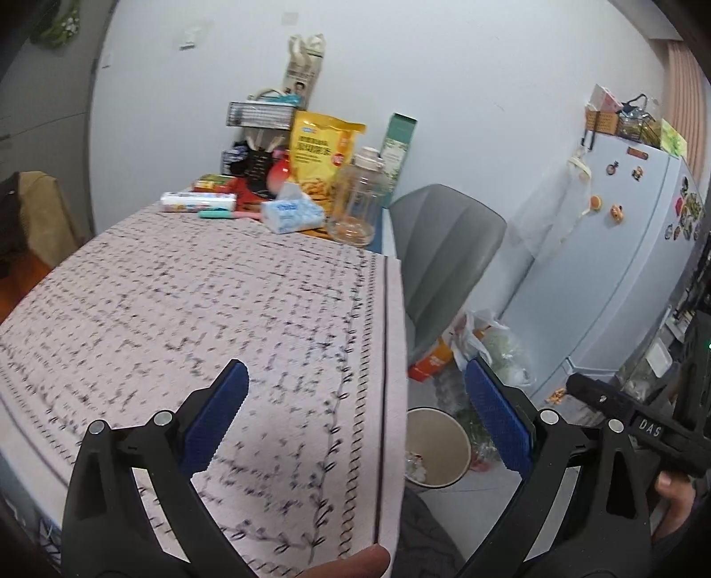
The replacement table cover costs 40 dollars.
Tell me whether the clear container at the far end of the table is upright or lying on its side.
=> The clear container is upright.
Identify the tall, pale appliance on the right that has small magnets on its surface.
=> It is a refrigerator.
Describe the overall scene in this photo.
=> A room with pale walls holds a table covered by a white cloth with dark markings, with assorted household items gathered at its far end. A grey chair stands beside the table, and a light-coloured fridge with things on top is on the right. Black gripper jaws with blue pads reach in from the bottom of the view.
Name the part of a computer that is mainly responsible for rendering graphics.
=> The graphics processing unit, or GPU, is mainly responsible for rendering graphics.
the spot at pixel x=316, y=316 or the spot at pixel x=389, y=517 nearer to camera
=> The spot at pixel x=389, y=517.
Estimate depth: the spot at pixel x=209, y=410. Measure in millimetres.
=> ~77 millimeters.
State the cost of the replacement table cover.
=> The replacement table cover costs 40 dollars.
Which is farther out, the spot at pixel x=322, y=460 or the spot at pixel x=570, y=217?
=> The spot at pixel x=570, y=217.
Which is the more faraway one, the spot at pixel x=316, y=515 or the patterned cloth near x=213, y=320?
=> The patterned cloth near x=213, y=320.
